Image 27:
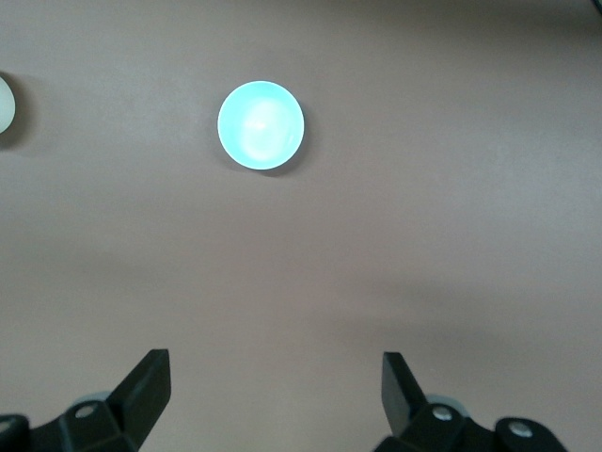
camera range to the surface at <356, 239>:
0.559 meters
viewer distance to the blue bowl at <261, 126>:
0.531 meters
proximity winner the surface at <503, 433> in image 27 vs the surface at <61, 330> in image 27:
The surface at <503, 433> in image 27
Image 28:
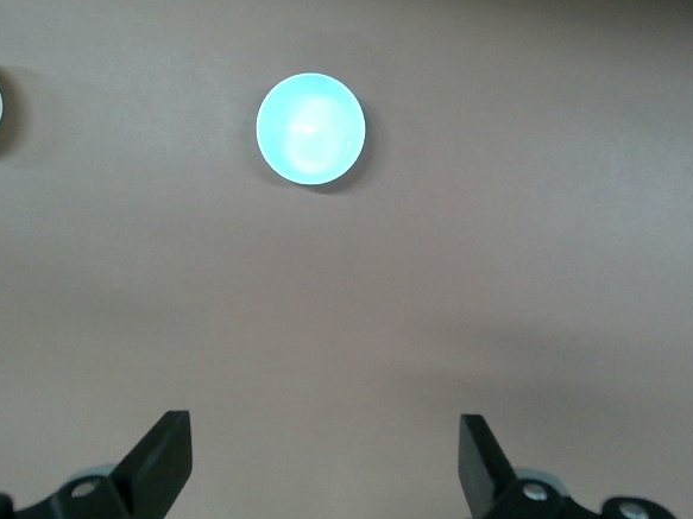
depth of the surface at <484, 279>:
0.553 meters
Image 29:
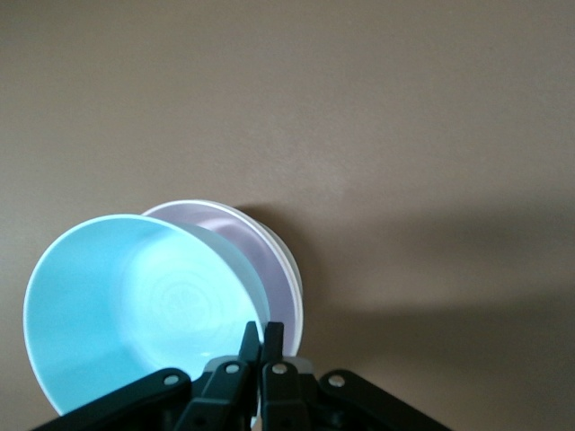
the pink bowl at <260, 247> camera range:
0.220 meters
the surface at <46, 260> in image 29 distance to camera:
0.158 meters
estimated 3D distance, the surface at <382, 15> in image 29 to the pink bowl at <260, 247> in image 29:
0.155 meters
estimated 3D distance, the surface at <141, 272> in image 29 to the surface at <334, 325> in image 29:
0.119 meters
